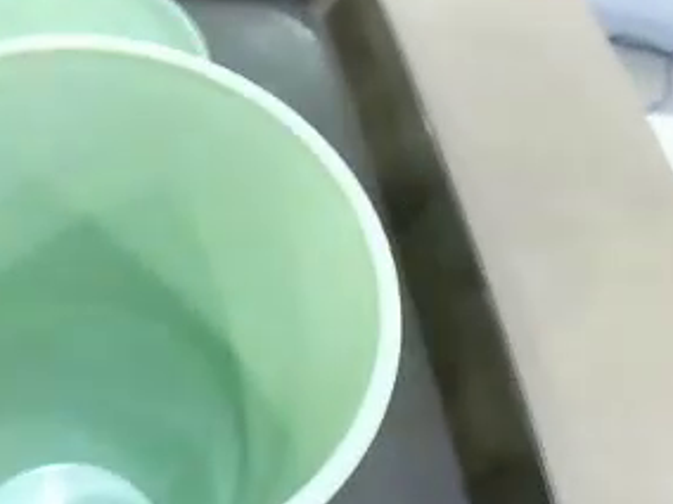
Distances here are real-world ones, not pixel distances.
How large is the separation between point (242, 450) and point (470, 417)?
145 millimetres

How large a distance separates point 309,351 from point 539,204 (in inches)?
10.50

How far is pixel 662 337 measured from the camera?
14.31 inches

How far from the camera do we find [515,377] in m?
0.289

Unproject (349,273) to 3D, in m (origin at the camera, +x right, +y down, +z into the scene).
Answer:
(0.002, 0.003, 0.128)

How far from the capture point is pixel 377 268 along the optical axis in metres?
0.120

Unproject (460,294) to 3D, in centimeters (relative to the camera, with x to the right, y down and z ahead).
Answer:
(4.6, 1.5, 31.3)

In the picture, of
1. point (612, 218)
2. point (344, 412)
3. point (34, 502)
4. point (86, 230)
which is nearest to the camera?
point (344, 412)

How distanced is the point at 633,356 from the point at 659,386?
0.057 feet

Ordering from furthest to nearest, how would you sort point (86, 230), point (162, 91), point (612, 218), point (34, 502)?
point (612, 218)
point (34, 502)
point (86, 230)
point (162, 91)

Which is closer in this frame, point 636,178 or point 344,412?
point 344,412

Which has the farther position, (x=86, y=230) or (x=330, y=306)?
(x=86, y=230)

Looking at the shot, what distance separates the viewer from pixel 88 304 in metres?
0.173

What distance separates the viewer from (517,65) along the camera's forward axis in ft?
1.455

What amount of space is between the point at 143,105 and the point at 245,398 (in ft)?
0.202

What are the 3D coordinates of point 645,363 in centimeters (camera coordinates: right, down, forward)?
(13.3, 4.4, 35.1)

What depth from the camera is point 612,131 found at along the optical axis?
0.436m

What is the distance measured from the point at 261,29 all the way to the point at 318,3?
38 mm

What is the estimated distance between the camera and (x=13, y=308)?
0.167 m

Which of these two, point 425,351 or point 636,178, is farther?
point 636,178

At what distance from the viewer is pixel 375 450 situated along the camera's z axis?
0.936ft

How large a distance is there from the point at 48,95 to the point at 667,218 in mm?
347

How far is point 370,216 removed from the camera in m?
0.125
